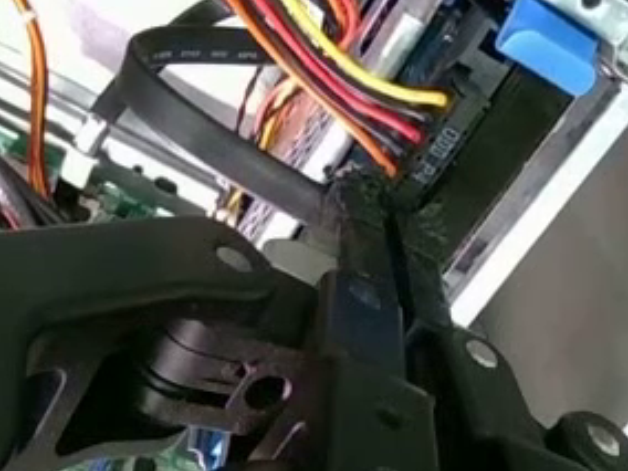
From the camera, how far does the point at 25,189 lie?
0.256 m

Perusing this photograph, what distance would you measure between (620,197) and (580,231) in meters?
0.019

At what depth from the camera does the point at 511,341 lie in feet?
0.929

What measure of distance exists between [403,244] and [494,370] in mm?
33

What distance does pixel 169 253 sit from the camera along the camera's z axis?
106 mm

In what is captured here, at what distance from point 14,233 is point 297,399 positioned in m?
0.036

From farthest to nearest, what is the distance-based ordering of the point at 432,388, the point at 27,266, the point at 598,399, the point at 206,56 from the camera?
the point at 598,399
the point at 206,56
the point at 432,388
the point at 27,266

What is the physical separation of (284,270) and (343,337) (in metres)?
0.025

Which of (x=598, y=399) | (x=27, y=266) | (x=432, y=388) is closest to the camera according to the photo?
(x=27, y=266)

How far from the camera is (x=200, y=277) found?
0.105m

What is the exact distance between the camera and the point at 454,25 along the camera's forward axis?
15.6 centimetres

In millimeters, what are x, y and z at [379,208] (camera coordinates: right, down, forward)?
(11, -4, 155)

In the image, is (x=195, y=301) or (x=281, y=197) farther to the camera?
(x=281, y=197)

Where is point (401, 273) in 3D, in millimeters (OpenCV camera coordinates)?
(14, 6, 140)

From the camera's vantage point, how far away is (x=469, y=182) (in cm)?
16.4

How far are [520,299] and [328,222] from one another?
0.522 feet

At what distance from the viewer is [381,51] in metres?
0.161

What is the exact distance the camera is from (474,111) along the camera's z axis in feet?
0.500

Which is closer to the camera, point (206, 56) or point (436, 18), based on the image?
point (436, 18)

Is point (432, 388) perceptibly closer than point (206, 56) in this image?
Yes

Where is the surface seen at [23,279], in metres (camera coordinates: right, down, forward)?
(-0.030, 0.005, 0.089)

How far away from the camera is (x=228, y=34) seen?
7.51 inches
